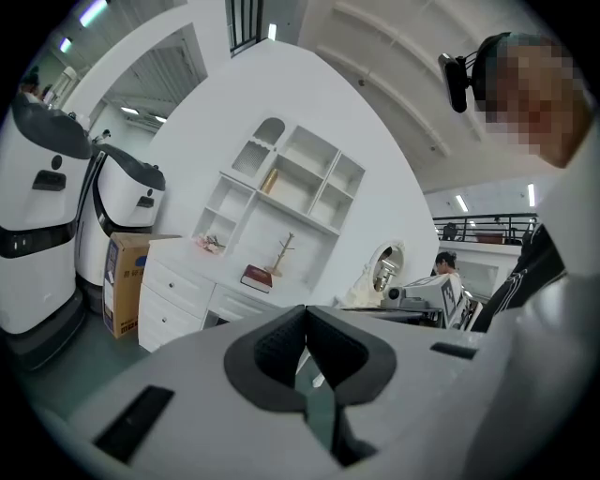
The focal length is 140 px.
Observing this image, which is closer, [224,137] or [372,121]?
[224,137]

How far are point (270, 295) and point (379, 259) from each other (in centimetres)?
125.5

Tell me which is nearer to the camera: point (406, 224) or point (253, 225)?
point (253, 225)

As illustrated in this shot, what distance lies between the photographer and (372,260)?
1.399 metres

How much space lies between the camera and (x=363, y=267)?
1383 mm

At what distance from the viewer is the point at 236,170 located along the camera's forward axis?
0.863 metres

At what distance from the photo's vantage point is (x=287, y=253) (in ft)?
3.914

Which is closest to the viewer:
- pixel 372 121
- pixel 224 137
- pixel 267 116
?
pixel 267 116

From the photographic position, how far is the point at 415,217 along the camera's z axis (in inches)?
61.21

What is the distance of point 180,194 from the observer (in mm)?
966

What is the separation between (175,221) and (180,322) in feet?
2.861

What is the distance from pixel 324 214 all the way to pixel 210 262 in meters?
0.970

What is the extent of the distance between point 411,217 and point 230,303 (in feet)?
6.702

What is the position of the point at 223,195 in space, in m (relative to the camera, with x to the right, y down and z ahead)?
(-0.617, -0.356, 1.015)

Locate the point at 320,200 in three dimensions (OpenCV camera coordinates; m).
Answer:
(0.167, -0.358, 1.232)

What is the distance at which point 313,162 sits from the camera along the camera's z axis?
120.5 centimetres

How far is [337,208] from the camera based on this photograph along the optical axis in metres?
1.270
